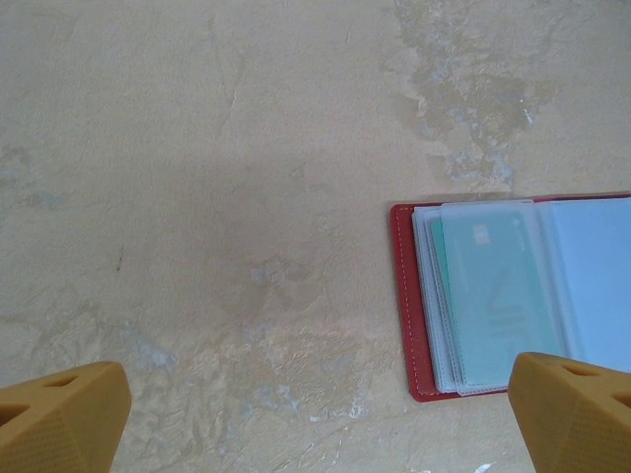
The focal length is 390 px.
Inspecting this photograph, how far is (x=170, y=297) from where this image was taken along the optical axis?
0.200 metres

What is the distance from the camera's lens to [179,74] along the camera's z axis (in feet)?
0.758

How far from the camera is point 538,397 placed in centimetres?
8.2

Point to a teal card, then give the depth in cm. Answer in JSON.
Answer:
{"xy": [493, 297], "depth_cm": 20.2}

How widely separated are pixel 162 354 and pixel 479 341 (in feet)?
0.530

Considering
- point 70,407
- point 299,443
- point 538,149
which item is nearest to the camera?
point 70,407

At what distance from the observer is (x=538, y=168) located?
23.6 cm

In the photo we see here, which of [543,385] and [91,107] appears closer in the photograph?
[543,385]

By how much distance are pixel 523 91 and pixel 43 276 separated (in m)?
0.304

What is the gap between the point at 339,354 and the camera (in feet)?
0.656

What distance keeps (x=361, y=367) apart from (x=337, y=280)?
47mm

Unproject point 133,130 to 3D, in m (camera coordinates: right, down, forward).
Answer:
(-0.102, -0.060, 0.220)

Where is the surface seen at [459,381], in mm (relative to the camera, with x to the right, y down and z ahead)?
(74, 74, 191)

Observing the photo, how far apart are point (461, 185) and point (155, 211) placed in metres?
0.177

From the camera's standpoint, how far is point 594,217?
226 millimetres

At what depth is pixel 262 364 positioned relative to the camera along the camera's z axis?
0.196m

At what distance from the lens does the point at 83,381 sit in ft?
0.260

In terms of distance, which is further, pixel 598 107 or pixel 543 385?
pixel 598 107
